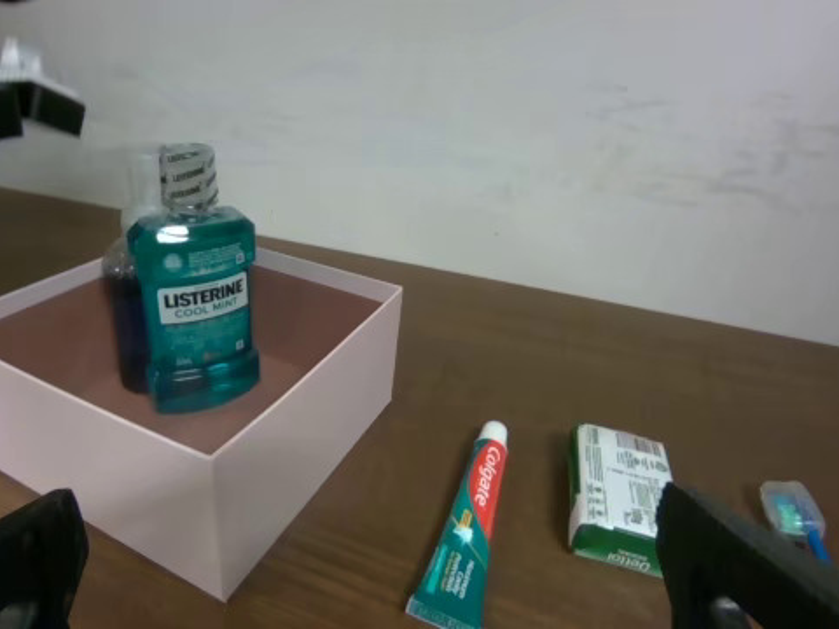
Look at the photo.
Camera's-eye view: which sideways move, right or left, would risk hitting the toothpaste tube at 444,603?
right
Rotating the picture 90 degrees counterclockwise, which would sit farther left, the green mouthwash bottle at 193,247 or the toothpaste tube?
the green mouthwash bottle
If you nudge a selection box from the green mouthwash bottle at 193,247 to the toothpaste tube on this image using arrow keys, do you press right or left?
right
